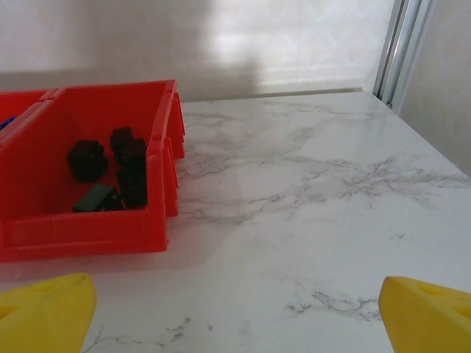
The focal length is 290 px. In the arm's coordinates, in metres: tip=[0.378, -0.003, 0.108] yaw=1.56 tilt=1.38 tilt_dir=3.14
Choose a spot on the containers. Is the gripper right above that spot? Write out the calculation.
Containers: pixel (88, 229)
Spot straight below the gripper: below the image
Error right in the image: about -0.103 m
Error up in the image: about 0.082 m
Image right, in the arm's axes = (cos(yaw), sin(yaw)) = (cos(1.56), sin(1.56)) = (0.011, 1.000)
Image up, in the arm's axes = (-sin(yaw), cos(yaw)) = (-1.000, 0.011)
Move = error right * image right + error up * image up = -0.103 * (0.011, 1.000) + 0.082 * (-1.000, 0.011) = (-0.083, -0.102) m
Goal = tip + move = (0.378, -0.003) + (-0.083, -0.102) = (0.295, -0.105) m
Distance to move = sqrt((-0.083)^2 + (-0.102)^2) = 0.132 m
Lined up (within 0.02 m)? 0.132 >= 0.02, so no
